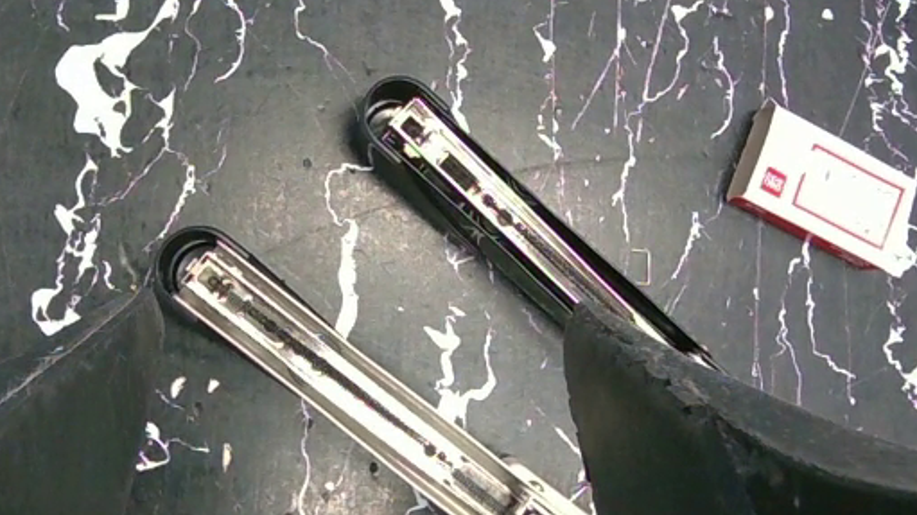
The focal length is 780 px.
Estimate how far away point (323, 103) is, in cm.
27.7
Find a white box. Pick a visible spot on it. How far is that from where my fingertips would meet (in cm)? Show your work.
Where the fingertips would meet: pixel (355, 310), depth ≈ 14.9 cm
White box: pixel (812, 183), depth ≈ 29.5 cm
Forward = object depth - fingertip depth = 29.5 - 14.9 = 14.6 cm
Right of the fingertips ≈ 17.2 cm
Down from the fingertips ≈ -3.0 cm
Distance = √(forward² + right² + down²) = √(14.6² + 17.2² + (-3.0)²) = 22.8 cm
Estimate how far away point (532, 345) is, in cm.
28.3
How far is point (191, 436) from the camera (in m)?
0.261
